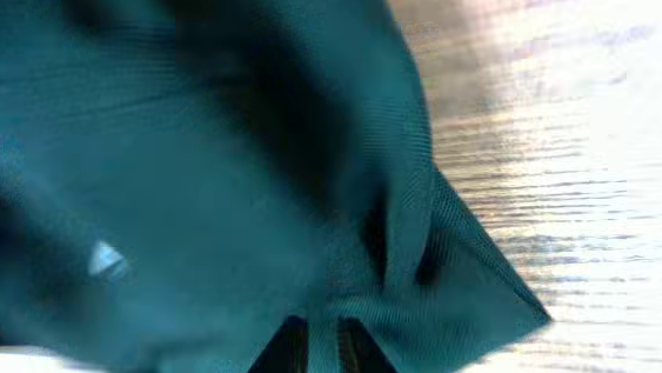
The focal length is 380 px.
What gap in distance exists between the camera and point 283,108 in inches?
3.73

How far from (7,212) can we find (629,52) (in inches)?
7.34

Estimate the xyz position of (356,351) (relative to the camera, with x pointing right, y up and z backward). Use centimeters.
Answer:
(0.5, -3.1, -7.2)

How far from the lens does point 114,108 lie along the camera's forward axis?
0.337 ft

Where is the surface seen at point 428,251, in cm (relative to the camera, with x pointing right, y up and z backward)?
(2.5, -1.7, -9.9)

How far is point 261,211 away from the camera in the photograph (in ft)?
0.345

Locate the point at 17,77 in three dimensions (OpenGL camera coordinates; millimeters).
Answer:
(-90, 31, -107)

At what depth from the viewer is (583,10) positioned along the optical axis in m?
0.075

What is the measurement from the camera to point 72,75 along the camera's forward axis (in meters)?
0.102

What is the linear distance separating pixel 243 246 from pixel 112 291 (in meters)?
0.061

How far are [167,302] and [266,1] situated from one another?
99 millimetres

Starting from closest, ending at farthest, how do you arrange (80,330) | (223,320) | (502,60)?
1. (502,60)
2. (223,320)
3. (80,330)

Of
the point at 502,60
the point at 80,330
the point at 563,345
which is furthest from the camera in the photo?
the point at 80,330

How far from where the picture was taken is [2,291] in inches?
5.83

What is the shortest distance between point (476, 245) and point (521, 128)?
30mm

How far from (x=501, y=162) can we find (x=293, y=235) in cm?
5.6

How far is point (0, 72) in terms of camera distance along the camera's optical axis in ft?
0.355

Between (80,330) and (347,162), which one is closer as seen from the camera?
(347,162)

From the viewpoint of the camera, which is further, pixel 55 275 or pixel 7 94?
pixel 55 275

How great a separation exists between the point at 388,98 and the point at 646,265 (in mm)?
71

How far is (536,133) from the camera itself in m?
0.086

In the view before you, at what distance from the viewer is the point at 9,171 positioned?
0.403ft

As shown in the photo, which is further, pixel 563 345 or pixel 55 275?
pixel 55 275
